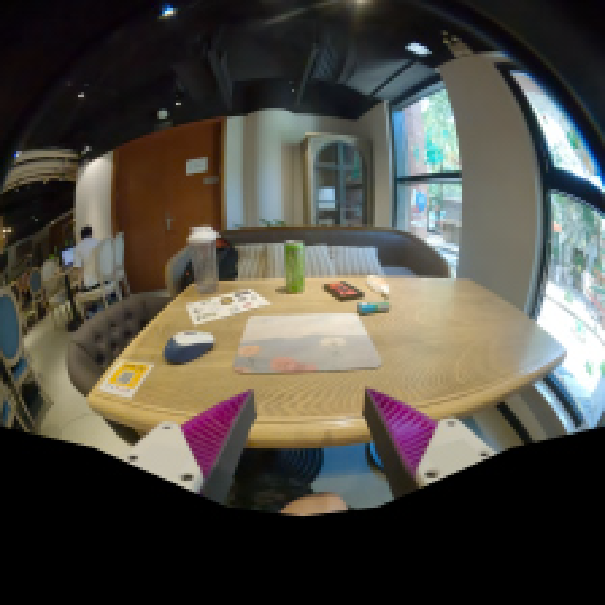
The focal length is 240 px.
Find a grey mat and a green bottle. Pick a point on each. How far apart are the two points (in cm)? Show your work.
Grey mat: pixel (309, 341), depth ≈ 46.2 cm
Green bottle: pixel (295, 266), depth ≈ 68.5 cm
Difference across the image ≈ 18.6 cm
Depth difference = 68.5 − 46.2 = 22.3 cm
Straight-line distance = √(difference across the image² + depth difference²) = √(18.6² + 22.3²) = 29.0 cm
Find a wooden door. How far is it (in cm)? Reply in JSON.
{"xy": [149, 195], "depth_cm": 262.1}
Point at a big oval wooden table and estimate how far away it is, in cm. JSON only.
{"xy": [446, 338], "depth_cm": 44.1}
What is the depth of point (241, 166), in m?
2.72
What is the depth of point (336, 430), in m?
0.27
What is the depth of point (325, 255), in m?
1.59
